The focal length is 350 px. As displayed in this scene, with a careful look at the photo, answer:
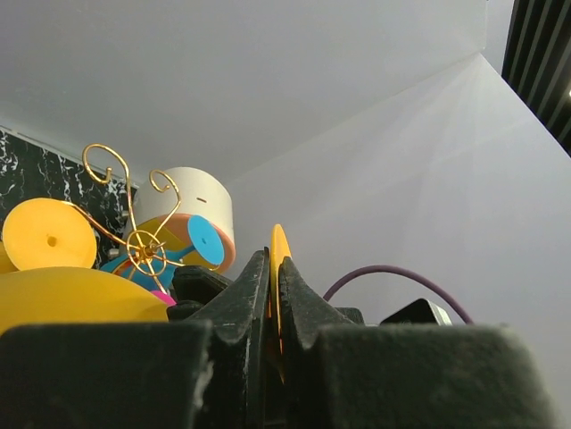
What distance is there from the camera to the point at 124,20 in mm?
603

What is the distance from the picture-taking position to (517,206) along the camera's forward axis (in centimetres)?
72.8

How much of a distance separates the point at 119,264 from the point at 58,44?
452 mm

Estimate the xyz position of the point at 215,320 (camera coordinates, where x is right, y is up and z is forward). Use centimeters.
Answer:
(-1.4, -2.3, 7.9)

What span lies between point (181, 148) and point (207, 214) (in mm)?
293

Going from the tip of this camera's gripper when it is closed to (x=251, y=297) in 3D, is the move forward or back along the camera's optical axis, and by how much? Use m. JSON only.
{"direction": "back", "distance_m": 0.055}

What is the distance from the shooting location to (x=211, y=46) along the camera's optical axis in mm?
698

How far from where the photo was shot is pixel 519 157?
2.473ft

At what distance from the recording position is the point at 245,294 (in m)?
0.096

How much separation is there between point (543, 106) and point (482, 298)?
2.789 meters

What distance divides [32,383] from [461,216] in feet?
2.812

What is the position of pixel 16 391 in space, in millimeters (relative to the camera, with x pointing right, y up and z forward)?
(-23, -15, 30)

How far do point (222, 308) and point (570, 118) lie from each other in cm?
332.3

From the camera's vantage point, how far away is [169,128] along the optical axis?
853 millimetres

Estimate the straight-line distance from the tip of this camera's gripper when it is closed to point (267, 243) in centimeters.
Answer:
84.1

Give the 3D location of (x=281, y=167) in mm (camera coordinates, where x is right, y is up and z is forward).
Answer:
(7, 147, 1045)

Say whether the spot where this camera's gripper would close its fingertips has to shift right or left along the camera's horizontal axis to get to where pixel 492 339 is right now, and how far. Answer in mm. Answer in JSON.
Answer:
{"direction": "right", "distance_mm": 22}

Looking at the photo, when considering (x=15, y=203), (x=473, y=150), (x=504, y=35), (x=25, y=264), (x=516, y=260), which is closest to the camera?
(x=25, y=264)

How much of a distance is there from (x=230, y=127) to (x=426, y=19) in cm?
51.8

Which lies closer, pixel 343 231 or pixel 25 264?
pixel 25 264

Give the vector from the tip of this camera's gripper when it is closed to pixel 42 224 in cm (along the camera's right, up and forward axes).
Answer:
(-19.1, 1.3, 13.2)

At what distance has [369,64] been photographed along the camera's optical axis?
33.00 inches

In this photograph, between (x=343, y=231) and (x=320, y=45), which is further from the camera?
(x=343, y=231)

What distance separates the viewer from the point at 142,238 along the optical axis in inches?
26.81

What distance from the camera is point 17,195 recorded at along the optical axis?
634 mm

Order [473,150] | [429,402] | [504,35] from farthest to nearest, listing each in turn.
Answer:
1. [504,35]
2. [473,150]
3. [429,402]

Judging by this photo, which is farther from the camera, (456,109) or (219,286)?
(456,109)
